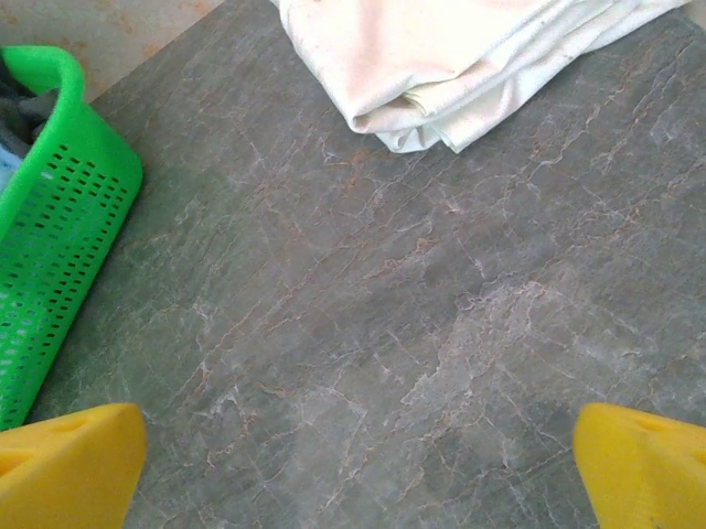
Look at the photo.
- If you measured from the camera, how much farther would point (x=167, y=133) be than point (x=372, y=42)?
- 0.136 m.
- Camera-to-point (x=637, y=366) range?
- 0.199 m.
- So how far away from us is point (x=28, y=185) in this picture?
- 0.261 m.
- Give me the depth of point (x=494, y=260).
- 0.240 m.
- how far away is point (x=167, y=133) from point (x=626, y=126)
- 0.357 m.
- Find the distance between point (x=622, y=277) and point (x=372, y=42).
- 0.188 m.
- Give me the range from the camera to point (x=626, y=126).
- 0.238 m.
